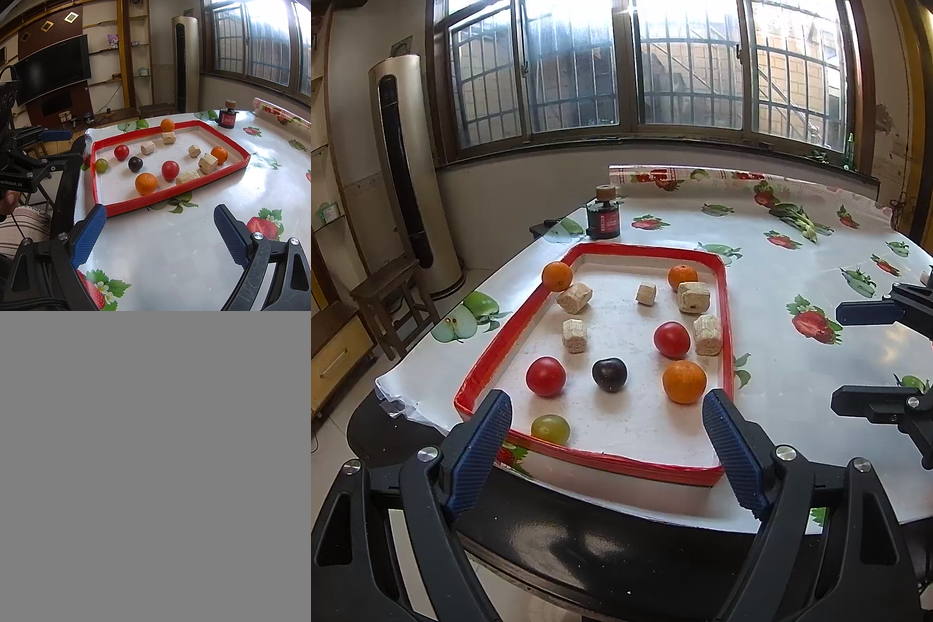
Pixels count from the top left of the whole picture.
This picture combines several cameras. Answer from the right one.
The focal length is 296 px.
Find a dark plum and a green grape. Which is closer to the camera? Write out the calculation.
Dark plum: pixel (609, 374), depth ≈ 23.2 cm
Green grape: pixel (551, 429), depth ≈ 19.2 cm
Depths: 19.2 < 23.2
Answer: green grape
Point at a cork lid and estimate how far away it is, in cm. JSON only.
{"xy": [605, 192], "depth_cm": 47.1}
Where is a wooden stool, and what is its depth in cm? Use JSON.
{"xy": [385, 280], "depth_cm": 118.0}
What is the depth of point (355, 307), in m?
1.222
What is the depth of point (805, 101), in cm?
102.4
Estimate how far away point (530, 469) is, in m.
0.182
